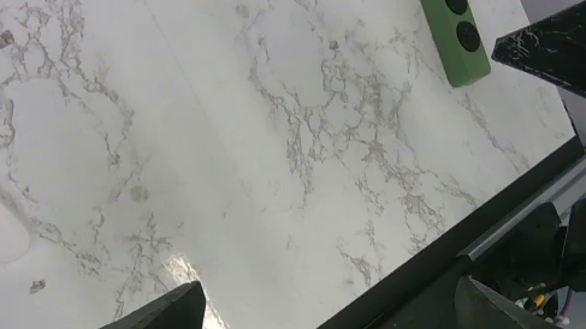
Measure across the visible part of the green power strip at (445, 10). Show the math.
True span ≈ 4.9 cm
Opposite edges: (427, 17), (467, 3)
Span in pixels = √((467 − 427)² + (17 − 3)²) = 42 px
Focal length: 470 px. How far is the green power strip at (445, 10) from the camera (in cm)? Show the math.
Depth = focal length × true span ÷ span in pixels = 470 × 4.9 ÷ 42 = 54.8 cm
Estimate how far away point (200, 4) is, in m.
0.40
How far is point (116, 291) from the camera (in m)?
0.34
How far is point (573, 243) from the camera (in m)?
0.47
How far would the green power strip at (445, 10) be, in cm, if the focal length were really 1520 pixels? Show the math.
Depth = focal length × true span ÷ span in pixels = 1520 × 4.9 ÷ 42 = 177.3 cm
